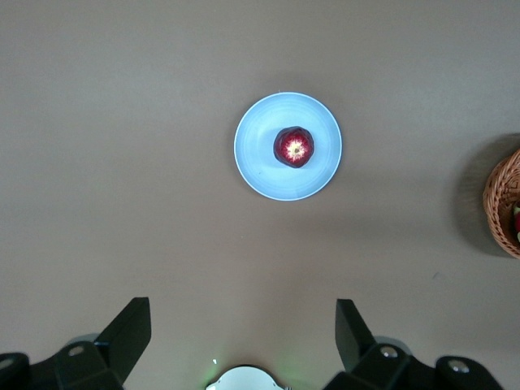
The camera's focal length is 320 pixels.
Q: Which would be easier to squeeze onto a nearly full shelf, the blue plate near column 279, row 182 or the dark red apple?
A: The dark red apple.
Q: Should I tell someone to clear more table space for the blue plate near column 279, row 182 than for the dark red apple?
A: Yes.
